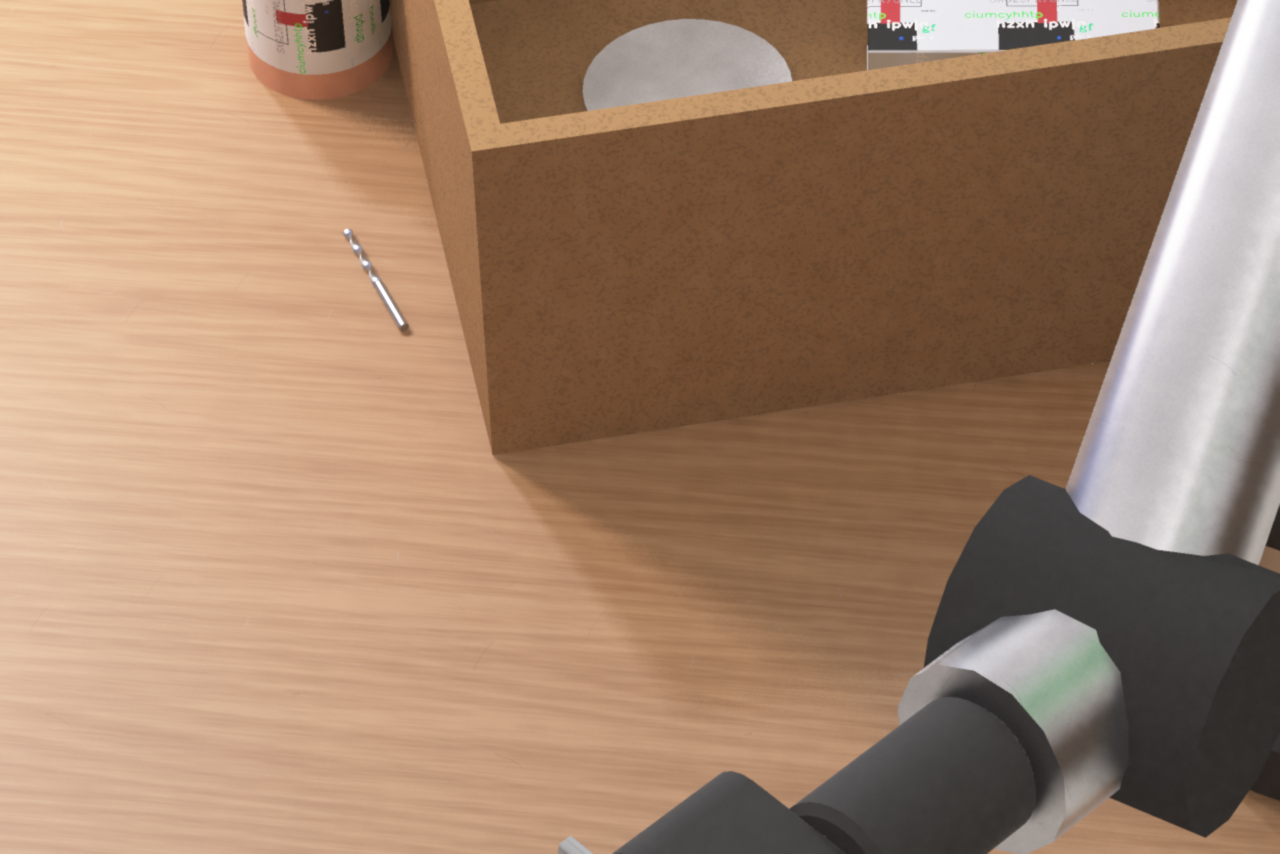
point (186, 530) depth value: 2.22 m
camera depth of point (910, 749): 1.65 m
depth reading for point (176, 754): 2.14 m
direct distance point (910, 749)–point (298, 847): 0.50 m
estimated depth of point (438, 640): 2.18 m
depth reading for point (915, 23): 2.34 m
